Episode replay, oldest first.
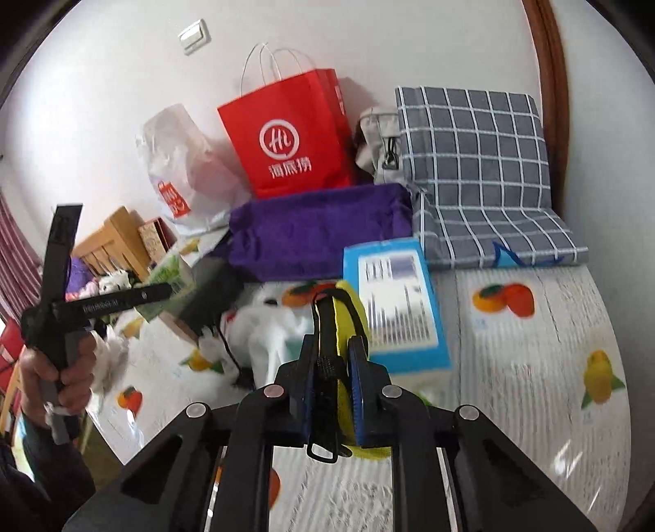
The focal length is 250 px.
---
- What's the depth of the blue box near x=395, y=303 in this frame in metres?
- 0.218 metres.
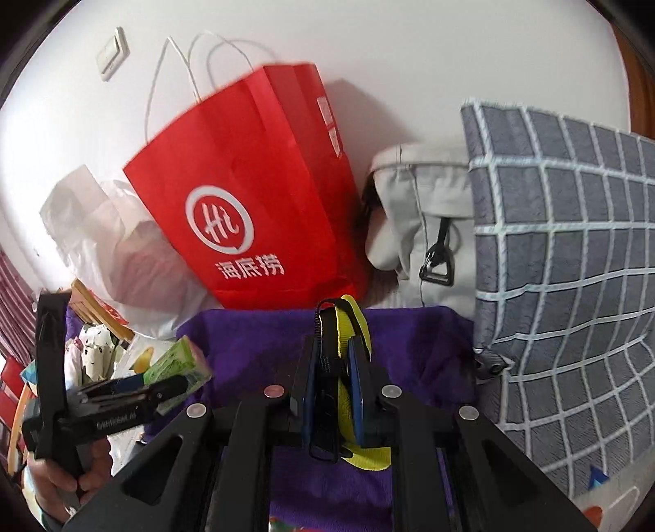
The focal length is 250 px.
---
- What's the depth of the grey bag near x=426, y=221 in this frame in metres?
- 0.207 metres.
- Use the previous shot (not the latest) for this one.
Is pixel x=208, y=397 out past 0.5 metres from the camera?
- No.
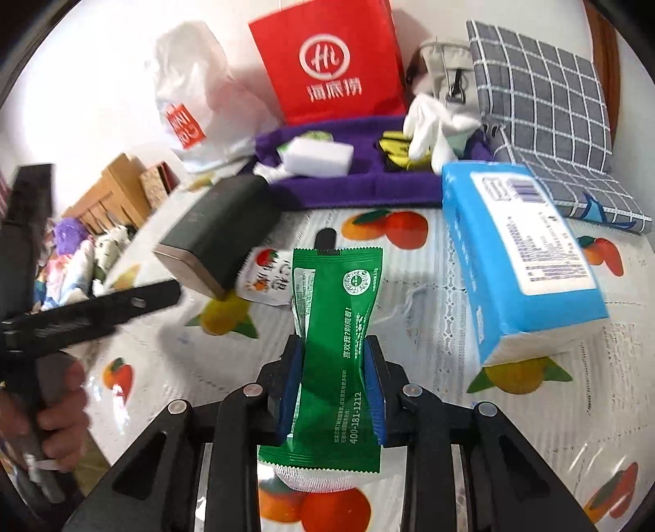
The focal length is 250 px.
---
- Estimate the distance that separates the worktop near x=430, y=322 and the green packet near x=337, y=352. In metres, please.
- 0.086 metres.
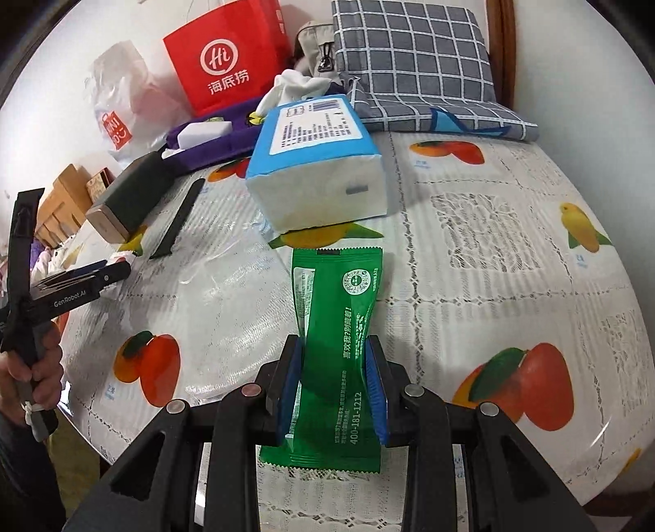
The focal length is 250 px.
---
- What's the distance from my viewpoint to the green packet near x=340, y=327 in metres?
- 0.122 metres.
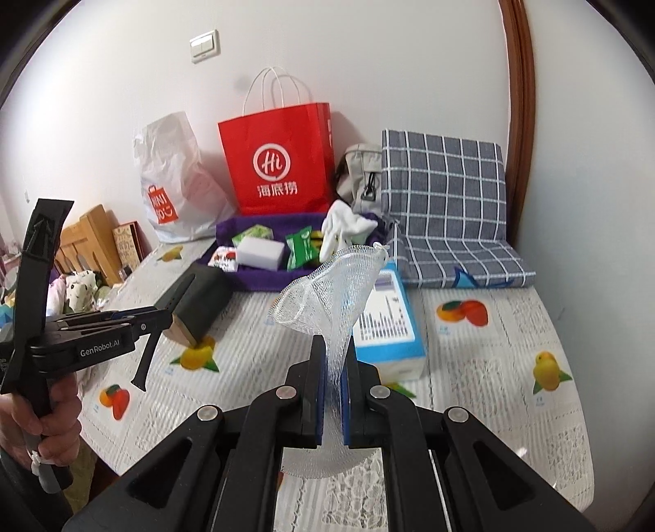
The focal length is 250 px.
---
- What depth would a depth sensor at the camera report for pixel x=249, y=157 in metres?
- 0.487 metres.
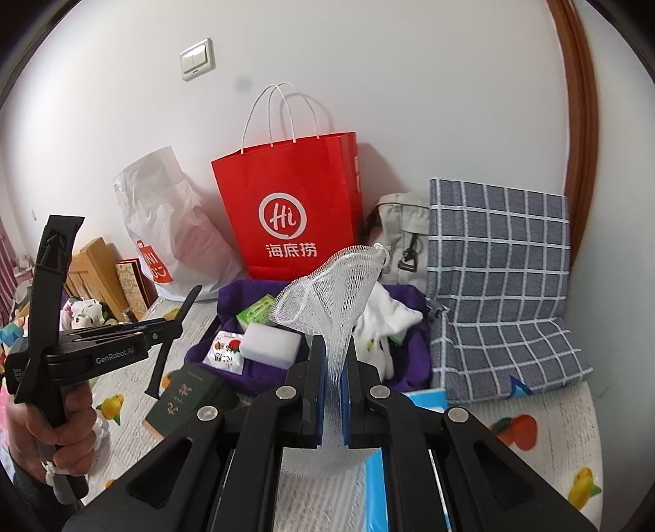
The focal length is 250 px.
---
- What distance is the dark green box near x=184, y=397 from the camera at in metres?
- 0.248 metres.
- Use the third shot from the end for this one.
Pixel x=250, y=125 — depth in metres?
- 0.300 metres.
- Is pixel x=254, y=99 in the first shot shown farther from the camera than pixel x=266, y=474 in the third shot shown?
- Yes.
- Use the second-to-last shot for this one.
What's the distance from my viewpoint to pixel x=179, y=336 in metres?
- 0.310 metres.
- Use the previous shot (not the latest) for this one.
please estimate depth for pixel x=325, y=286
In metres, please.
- 0.139 metres.
